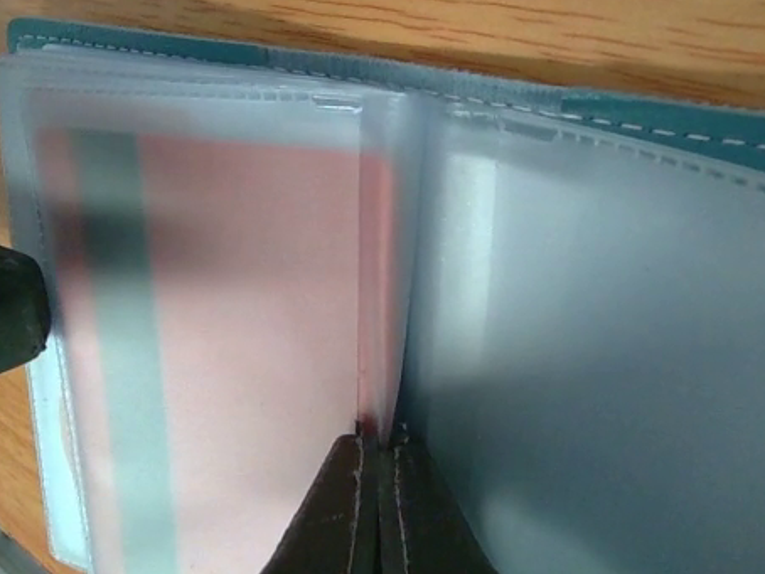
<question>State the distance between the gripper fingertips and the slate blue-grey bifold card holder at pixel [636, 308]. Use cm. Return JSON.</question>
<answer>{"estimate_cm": 4.5}</answer>
